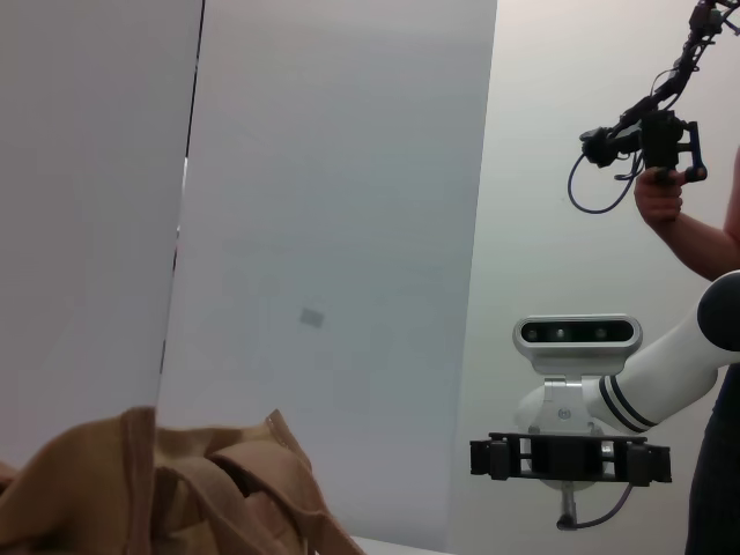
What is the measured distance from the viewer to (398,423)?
89.1 cm

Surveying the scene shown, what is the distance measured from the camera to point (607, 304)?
6.240 ft

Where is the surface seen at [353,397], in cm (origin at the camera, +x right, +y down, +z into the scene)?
(-1.2, 14.9, 89.9)

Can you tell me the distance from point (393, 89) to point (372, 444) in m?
0.461

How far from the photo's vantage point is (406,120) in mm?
923

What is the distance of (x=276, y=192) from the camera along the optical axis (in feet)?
3.046

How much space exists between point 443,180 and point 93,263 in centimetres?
43.7

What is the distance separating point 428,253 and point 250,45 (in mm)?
368

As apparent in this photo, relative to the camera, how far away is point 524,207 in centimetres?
194.6

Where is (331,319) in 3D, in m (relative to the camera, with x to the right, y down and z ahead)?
(-0.040, 0.051, 0.909)

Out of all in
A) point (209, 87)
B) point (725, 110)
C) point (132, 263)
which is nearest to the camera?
point (132, 263)

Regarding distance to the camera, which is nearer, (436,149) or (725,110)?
(436,149)

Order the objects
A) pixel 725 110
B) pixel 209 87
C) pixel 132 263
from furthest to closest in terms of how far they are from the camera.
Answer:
pixel 725 110 → pixel 209 87 → pixel 132 263

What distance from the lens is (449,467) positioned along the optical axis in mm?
883

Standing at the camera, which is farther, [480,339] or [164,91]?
[480,339]

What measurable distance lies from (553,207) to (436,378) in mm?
1178

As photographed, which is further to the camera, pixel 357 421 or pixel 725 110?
pixel 725 110

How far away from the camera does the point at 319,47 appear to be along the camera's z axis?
36.98 inches

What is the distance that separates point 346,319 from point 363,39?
37.1 cm

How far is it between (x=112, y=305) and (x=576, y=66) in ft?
5.194

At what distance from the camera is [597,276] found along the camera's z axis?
1.909 m

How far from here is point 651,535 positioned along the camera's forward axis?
1.735 metres

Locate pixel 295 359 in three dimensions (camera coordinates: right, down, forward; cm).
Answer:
(-8.6, 10.2, 90.9)
